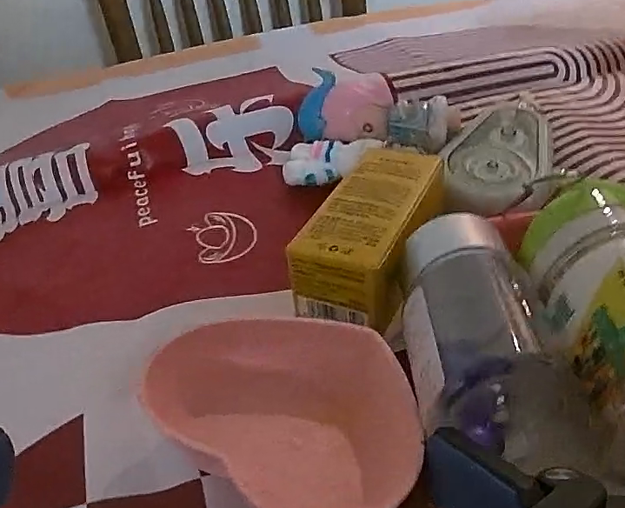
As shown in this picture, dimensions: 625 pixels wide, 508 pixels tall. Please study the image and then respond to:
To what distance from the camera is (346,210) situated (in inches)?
8.72

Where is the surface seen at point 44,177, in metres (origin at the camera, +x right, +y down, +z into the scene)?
(-0.130, -0.039, 0.299)

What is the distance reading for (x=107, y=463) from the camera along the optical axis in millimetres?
175

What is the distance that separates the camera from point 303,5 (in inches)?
42.94

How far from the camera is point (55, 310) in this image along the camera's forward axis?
23.6cm

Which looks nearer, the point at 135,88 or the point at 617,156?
the point at 617,156

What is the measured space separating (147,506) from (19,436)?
0.057m

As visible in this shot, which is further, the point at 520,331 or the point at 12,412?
the point at 12,412

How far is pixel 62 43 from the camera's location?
39.58 inches

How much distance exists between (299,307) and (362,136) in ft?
0.346

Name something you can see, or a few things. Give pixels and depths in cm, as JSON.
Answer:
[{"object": "pink heart-shaped dish", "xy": [288, 430], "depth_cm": 15.5}]

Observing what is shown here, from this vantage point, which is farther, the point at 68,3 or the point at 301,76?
the point at 68,3

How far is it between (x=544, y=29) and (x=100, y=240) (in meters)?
0.346

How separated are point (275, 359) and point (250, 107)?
0.191 meters

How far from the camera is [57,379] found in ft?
0.679

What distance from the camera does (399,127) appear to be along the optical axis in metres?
0.289

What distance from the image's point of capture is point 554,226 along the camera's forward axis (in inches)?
7.51

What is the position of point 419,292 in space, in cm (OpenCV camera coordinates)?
(3.1, 1.1, 18.6)
